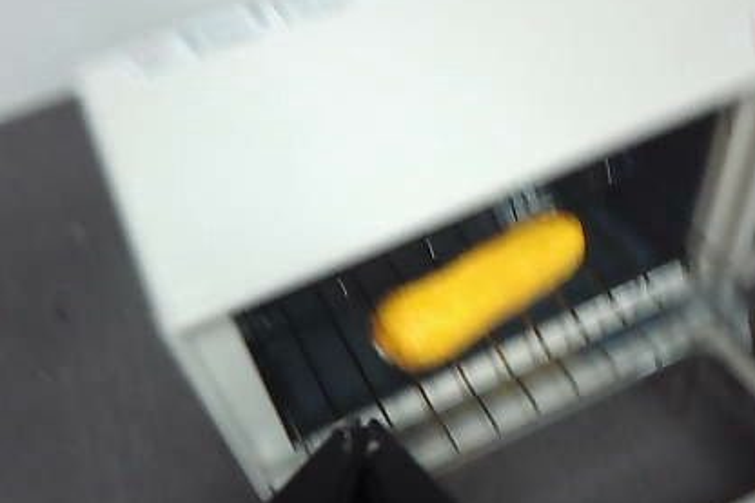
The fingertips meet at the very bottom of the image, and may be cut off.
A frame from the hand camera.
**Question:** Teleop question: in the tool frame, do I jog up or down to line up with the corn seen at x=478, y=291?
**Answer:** It's down in the gripper's frame.

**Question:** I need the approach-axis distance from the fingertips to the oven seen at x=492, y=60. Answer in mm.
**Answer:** 298 millimetres forward.

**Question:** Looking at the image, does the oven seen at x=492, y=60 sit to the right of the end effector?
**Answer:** yes

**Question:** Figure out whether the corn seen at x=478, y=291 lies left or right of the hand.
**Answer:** The answer is right.

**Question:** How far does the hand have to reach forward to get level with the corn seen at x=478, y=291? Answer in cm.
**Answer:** 28.4 centimetres in the pointing direction.

